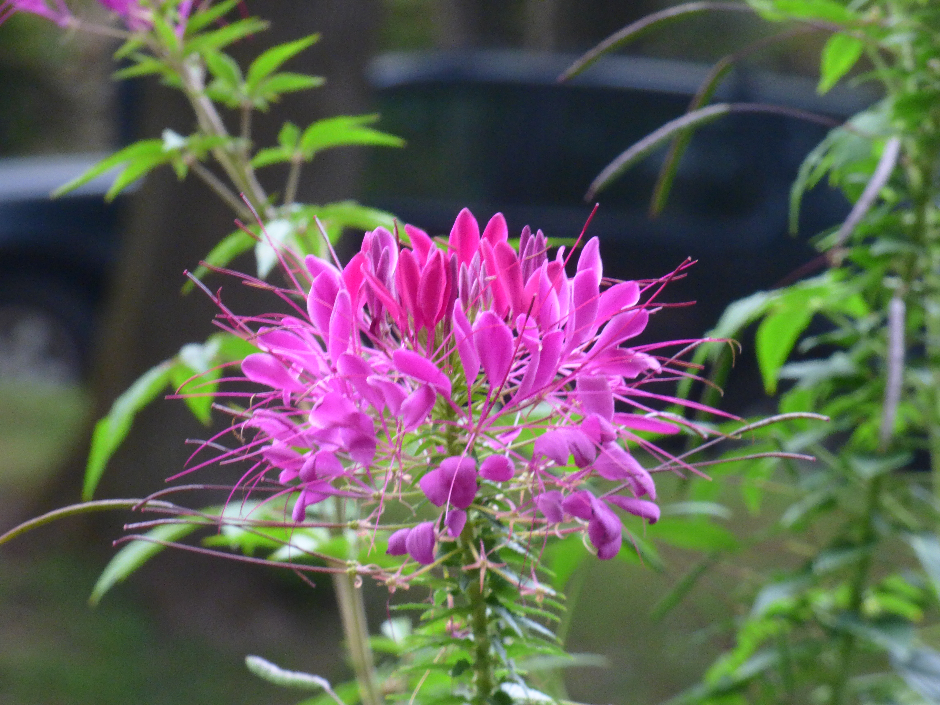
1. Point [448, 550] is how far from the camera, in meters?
0.394 meters
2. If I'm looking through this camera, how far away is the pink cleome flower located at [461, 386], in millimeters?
407 millimeters
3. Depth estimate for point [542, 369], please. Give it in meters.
0.373 meters
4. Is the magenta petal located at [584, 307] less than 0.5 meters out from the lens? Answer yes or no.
Yes
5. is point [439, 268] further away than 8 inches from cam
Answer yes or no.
Yes
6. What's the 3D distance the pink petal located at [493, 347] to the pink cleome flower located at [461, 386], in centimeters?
4.3 centimeters
